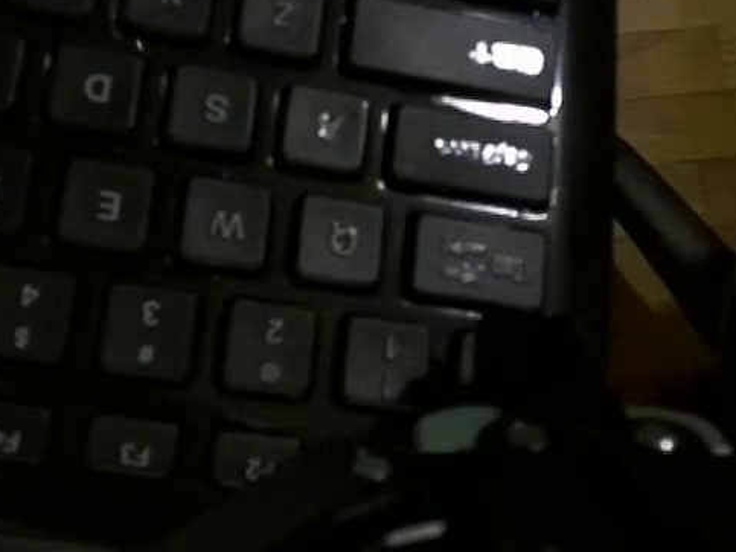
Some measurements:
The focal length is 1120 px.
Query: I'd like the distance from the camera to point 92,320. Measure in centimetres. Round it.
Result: 17cm.
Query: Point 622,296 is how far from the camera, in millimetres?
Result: I'd say 1011mm.
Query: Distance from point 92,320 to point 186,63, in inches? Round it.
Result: Around 2in.
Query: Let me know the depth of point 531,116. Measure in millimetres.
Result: Roughly 198mm from the viewpoint.
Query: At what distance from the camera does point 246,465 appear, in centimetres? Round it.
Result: 17cm, roughly.
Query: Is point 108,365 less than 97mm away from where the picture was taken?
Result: No.
